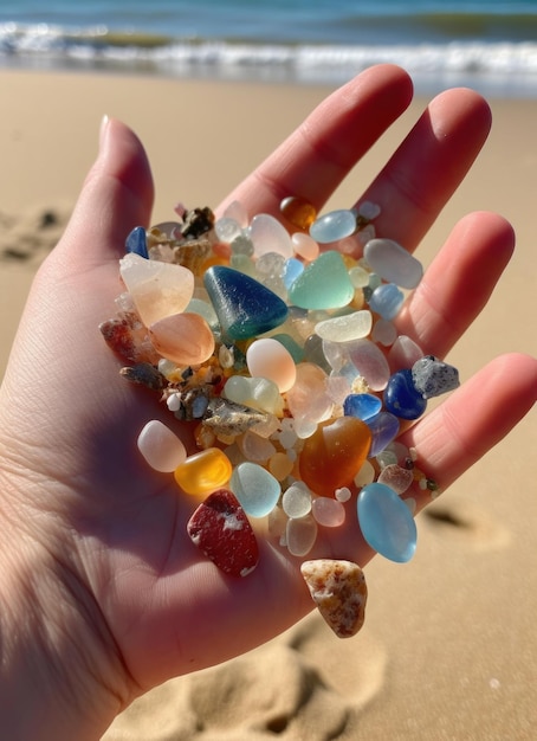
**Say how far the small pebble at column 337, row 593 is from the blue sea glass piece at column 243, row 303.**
80 mm

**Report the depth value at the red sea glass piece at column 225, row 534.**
255 mm

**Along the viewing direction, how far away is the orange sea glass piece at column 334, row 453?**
269 mm

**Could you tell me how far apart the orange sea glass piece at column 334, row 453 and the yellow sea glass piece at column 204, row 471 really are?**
32 mm

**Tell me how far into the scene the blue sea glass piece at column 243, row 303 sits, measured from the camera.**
287 mm

